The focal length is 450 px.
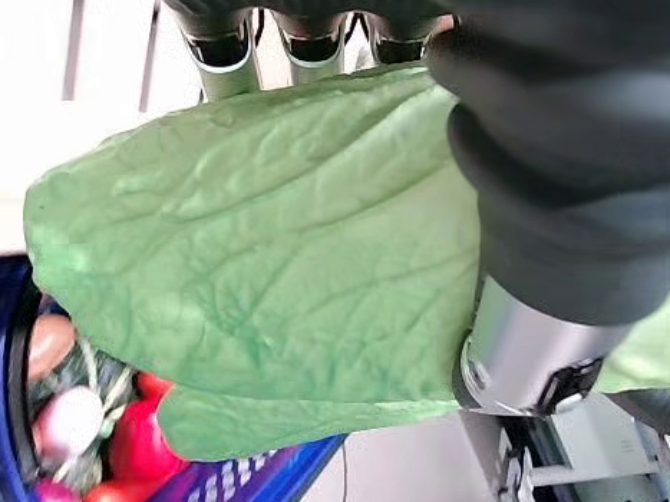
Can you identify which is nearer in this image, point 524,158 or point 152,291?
point 524,158

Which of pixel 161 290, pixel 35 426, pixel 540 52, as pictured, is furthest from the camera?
pixel 35 426

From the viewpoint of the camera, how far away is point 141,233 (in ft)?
0.37

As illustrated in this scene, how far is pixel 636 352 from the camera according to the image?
87mm

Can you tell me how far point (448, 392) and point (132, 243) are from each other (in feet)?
0.28

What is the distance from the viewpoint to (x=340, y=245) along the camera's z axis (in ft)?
0.33

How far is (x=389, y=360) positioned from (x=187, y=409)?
0.06 meters

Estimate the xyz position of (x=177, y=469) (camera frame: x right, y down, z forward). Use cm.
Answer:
(-18.3, 25.5, 53.7)

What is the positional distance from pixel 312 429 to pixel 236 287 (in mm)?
55

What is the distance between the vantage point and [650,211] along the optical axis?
61 mm

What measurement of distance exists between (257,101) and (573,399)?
0.10m

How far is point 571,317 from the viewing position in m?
0.08

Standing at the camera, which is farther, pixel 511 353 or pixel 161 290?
pixel 161 290

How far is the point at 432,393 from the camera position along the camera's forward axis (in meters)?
0.11

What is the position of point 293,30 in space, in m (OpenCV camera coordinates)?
(-0.010, -0.053, 0.109)

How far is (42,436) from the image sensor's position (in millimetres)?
465

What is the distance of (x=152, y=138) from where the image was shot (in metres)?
0.12

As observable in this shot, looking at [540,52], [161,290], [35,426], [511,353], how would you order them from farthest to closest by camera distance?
[35,426], [161,290], [511,353], [540,52]

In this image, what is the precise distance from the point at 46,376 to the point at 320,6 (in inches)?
20.69

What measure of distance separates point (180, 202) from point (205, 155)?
1.3cm

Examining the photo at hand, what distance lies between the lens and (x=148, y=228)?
11.1 cm

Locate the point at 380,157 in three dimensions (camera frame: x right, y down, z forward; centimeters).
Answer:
(1.0, -2.0, 9.7)
